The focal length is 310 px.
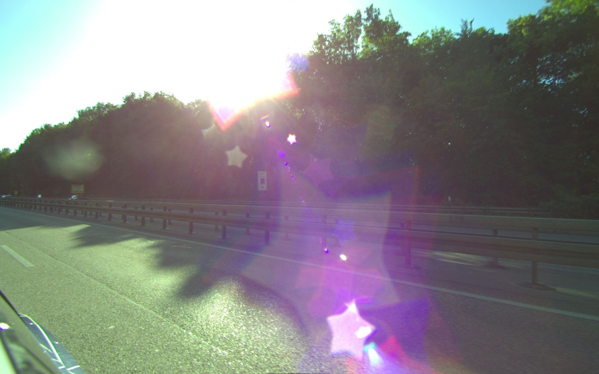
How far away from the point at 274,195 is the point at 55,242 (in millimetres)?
22791

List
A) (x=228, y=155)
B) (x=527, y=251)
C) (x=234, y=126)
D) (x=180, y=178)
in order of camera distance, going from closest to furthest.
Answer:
(x=527, y=251) → (x=234, y=126) → (x=228, y=155) → (x=180, y=178)

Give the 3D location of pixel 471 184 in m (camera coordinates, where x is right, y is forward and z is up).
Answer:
(11.30, 19.94, 0.11)

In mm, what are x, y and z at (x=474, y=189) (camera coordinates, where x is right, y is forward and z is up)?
(11579, 20078, -245)

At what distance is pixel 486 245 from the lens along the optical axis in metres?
4.98

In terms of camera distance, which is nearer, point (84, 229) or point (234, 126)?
point (84, 229)

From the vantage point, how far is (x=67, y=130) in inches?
3006

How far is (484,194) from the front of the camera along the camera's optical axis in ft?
64.1

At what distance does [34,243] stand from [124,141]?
41.1 metres

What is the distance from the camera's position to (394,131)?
21.7 meters

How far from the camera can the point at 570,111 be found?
1877 centimetres

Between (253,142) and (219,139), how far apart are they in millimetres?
5222

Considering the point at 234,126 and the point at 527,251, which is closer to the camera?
the point at 527,251

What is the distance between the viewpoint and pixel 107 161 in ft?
205

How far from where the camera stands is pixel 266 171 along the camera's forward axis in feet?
111

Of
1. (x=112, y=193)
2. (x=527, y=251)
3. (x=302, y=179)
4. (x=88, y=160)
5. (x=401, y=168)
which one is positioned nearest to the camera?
(x=527, y=251)

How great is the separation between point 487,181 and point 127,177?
50.6 metres

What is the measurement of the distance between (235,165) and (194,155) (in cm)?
1288

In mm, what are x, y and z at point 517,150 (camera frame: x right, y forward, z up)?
(13128, 18392, 2050)

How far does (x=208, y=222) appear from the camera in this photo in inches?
393

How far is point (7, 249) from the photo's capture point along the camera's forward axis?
8184 mm

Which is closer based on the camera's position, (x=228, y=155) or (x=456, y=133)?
(x=456, y=133)

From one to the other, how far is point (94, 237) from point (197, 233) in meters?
3.25
